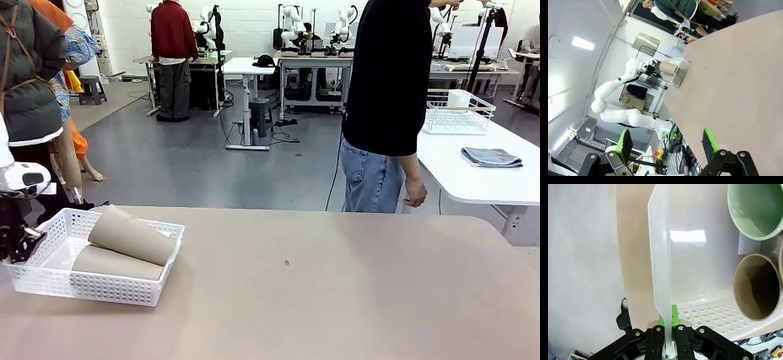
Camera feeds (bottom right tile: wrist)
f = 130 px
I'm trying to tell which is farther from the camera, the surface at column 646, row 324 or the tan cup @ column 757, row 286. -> the surface at column 646, row 324
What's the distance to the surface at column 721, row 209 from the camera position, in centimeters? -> 17.8 centimeters
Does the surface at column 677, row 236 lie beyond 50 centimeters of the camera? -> no
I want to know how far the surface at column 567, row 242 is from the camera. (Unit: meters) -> 1.065 meters
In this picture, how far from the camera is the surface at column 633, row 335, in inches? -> 3.7 inches
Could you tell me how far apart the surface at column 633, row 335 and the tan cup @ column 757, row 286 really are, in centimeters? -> 19.3 centimeters
